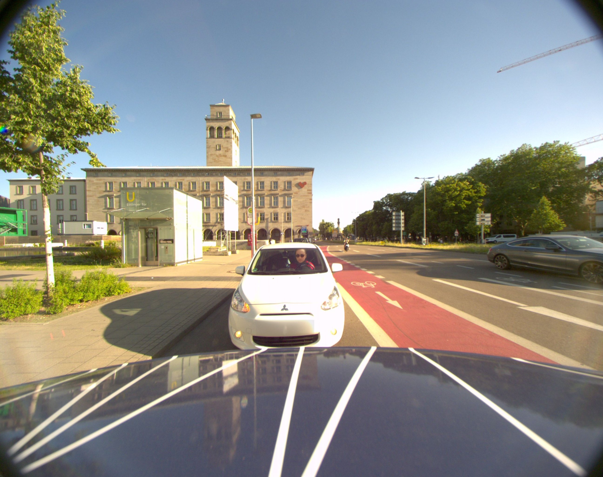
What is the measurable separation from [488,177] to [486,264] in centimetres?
7204

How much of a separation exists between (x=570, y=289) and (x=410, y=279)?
4062 mm

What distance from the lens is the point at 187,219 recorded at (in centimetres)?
1266

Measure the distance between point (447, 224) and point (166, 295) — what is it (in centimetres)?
5957

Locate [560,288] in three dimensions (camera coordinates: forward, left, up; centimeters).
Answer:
(615, -747, -139)

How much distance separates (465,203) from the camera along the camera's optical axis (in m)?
50.0

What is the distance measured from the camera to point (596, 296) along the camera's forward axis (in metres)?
5.28

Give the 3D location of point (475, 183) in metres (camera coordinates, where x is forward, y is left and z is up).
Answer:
(53.64, -43.87, 14.50)

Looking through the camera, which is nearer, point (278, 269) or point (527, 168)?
point (278, 269)

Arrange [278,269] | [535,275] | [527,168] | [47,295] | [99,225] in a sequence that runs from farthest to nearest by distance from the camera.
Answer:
[527,168] → [99,225] → [535,275] → [47,295] → [278,269]

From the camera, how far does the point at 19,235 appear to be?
1669 inches

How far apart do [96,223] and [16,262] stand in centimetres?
4164

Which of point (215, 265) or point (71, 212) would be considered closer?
point (215, 265)

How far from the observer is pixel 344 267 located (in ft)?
38.3

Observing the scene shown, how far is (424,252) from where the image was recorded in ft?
64.8

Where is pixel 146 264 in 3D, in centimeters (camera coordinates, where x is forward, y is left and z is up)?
(1174, 863, -133)

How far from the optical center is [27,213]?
58.1m

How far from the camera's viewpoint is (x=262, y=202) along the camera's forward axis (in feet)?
202

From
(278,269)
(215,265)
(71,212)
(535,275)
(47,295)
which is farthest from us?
(71,212)

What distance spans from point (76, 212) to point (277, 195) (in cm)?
5583

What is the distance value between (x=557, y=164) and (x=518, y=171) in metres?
7.06

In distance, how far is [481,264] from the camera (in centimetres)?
1116

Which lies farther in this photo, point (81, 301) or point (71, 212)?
point (71, 212)
